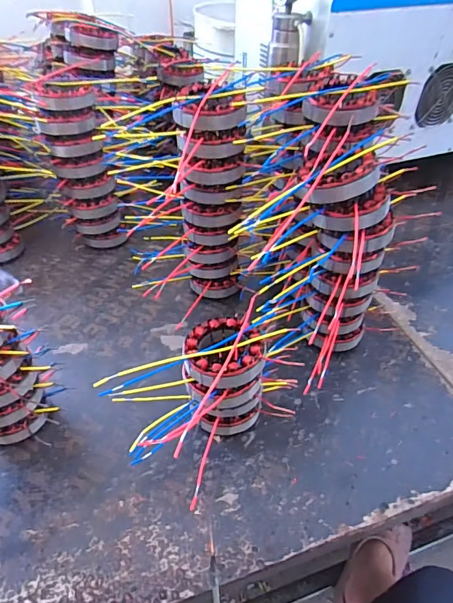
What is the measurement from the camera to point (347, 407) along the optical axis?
1.734 ft

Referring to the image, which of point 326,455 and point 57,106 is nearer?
point 326,455

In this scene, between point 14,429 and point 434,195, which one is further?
point 434,195

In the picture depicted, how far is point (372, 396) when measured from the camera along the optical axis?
1.766 ft

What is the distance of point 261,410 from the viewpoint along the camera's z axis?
501mm

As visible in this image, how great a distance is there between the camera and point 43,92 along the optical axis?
2.084 ft

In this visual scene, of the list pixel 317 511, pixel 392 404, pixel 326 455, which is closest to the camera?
pixel 317 511

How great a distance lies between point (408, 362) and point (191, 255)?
35.1 cm

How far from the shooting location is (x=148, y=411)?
51.4cm

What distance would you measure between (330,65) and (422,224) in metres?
0.429

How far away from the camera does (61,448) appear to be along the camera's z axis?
472 mm

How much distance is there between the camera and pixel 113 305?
0.666 m

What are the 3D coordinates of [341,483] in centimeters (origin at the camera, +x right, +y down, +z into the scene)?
(13.0, 20.8, 44.9)

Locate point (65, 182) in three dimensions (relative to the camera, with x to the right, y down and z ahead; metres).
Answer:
(-0.262, -0.186, 0.708)

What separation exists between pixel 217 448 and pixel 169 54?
77.0 centimetres

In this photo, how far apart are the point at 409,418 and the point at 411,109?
2.149 ft

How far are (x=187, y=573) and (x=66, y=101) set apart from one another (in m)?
0.632

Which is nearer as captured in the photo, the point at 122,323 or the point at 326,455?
the point at 326,455

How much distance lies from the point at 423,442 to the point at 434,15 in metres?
0.752

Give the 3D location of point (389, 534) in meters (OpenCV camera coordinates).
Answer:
(0.291, 0.421, 0.699)

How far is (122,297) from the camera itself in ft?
2.241

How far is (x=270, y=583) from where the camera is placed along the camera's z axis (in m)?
0.818

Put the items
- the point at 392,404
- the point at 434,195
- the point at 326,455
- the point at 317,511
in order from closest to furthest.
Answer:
the point at 317,511 → the point at 326,455 → the point at 392,404 → the point at 434,195
